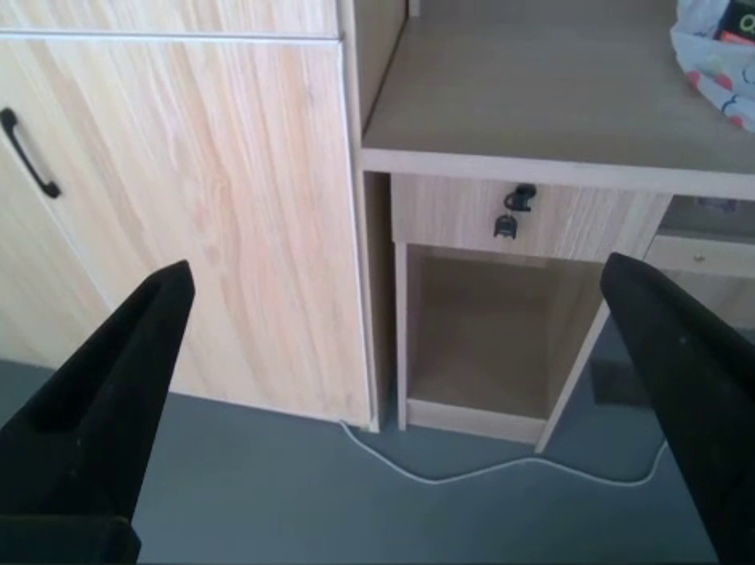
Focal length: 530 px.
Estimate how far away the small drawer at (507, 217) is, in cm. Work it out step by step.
True size: about 27.5 cm
Edges: (394, 209), (654, 229)
Size in pixels = sqrt((654 - 394)^2 + (229 - 209)^2) = 261 px
Depth = focal length * true size / size in pixels = 530 * 27.5 / 261 = 55.8 cm
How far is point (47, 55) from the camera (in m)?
0.528
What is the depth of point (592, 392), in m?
1.098
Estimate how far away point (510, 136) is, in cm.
54.4
